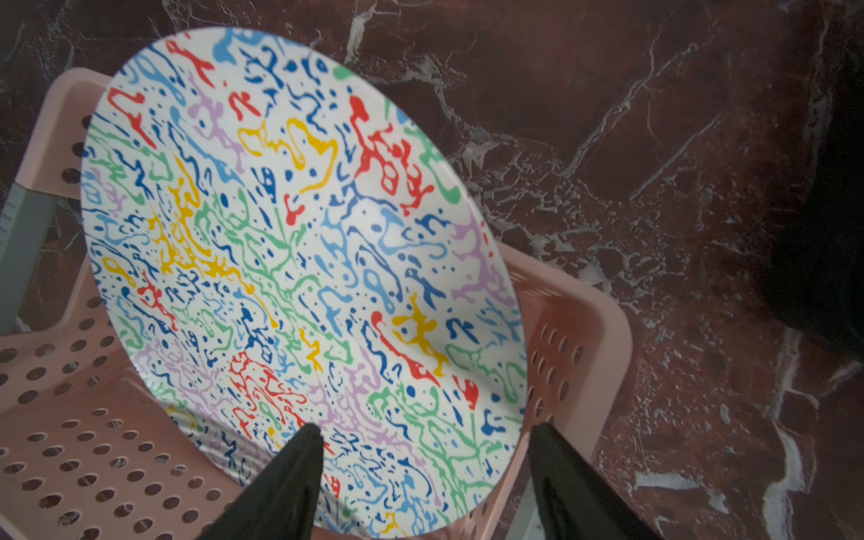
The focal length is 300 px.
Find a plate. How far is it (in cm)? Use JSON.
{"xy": [298, 253], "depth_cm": 13.5}
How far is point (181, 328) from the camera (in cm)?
18.8
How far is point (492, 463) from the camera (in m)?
0.13
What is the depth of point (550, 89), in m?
0.20
